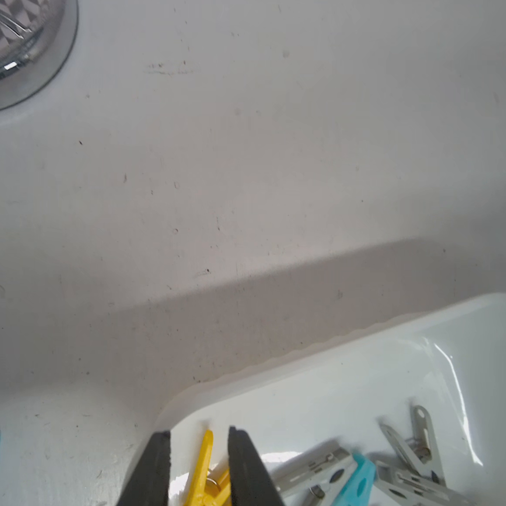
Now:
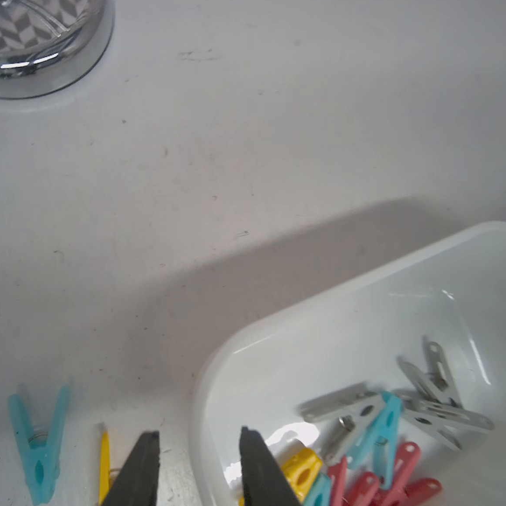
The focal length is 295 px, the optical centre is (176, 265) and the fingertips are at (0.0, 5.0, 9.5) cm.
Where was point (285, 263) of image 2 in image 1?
[253, 308]
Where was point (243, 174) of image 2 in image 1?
[210, 205]
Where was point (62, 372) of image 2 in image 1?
out of view
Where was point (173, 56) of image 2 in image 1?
[141, 68]
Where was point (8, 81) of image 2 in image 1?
out of view
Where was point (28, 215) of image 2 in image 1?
out of view
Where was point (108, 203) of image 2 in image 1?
[57, 233]
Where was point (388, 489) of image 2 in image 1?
out of view
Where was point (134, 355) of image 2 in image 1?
[73, 401]
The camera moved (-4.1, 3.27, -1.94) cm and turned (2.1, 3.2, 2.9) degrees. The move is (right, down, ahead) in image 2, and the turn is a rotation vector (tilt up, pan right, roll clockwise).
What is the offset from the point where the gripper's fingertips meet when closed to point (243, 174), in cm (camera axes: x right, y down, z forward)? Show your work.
Same point in image 1: (210, 205)
Lens distortion: small
Without the rotation = (210, 205) rotated by (-2.1, -3.2, -2.9) degrees = (190, 215)
Shift in x = 190 − 243 = -53 px
Pixels from centre = 190 − 176 = 14 px
Depth = (focal length × move right − pixels from centre × move ahead) / shift = (295 × (-4.1) − 14 × (-1.94)) / (-53) = (-1209.5 − (-27.16)) / (-53) = -1182.34 / (-53) = 22.3 cm
Right of the camera ≈ 5.0 cm
Down from the camera ≈ -6.4 cm
From the fingertips = (right, down, depth) − fingertips = (5.0, -6.4, 22.3) − (0.0, 5.0, 9.5) = (5.0, -11.4, 12.8) cm
Between the fingers? no
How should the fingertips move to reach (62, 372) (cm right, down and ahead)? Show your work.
Same point in image 1: out of view, so can't triangulate
Depth ≈ 17.9 cm
Right of the camera ≈ -7.0 cm
Down from the camera ≈ 6.1 cm
From the fingertips = (right, down, depth) − fingertips = (-7.0, 6.1, 17.9) − (0.0, 5.0, 9.5) = (-7.0, 1.1, 8.4) cm
Between the fingers? no
